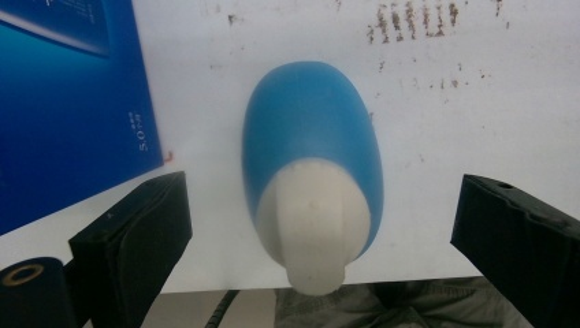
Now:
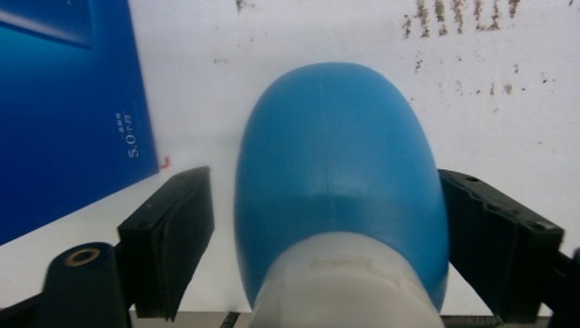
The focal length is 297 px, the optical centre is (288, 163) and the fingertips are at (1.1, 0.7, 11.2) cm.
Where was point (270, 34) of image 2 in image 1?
[257, 44]
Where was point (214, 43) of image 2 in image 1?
[210, 51]
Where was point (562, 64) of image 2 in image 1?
[495, 63]
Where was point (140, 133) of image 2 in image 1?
[147, 130]
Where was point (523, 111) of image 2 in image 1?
[468, 101]
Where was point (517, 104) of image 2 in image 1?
[463, 96]
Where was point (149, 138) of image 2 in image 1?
[155, 135]
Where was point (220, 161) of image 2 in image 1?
[219, 154]
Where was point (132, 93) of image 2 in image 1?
[139, 96]
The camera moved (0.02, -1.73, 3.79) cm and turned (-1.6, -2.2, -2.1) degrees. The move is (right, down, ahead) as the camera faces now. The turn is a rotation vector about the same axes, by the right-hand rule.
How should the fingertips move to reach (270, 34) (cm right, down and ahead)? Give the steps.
In image 1: (257, 44)
Lens distortion: small
With the camera's turn undone = (257, 44) rotated by (1.6, 2.2, 2.1) degrees = (273, 34)
Parallax in x = 273 - 270 = 3 px, too small to triangulate
Depth by eye ≈ 21.2 cm
Right of the camera = (x - centre x) · depth / focal length = (270 - 288) · 21.2 / 297 = -1.3 cm
Down from the camera = (y - centre y) · depth / focal length = (34 - 163) · 21.2 / 297 = -9.2 cm
From the fingertips = (right, down, depth) - fingertips = (-1.3, -9.2, 21.2) - (1.1, 0.7, 11.2) = (-2.4, -9.9, 10.0) cm
Between the fingers? no
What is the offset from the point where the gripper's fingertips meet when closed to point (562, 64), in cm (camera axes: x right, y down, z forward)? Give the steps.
In image 1: (495, 63)
Lens distortion: small
With the camera's turn undone = (495, 63) rotated by (1.6, 2.2, 2.1) degrees = (518, 59)
Parallax in x = 518 - 562 = -44 px
Pixels from centre = 518 - 288 = 230 px
Depth = (focal length · move right - pixels from centre · move ahead) / parallax = (297 · 0.02 - 230 · 3.79) / (-44) = (5.94 - 871.7) / (-44) = -865.76 / (-44) = 19.7 cm
Right of the camera ≈ 18.4 cm
Down from the camera ≈ -6.6 cm
From the fingertips = (right, down, depth) - fingertips = (18.4, -6.6, 19.7) - (1.1, 0.7, 11.2) = (17.3, -7.3, 8.5) cm
Between the fingers? no
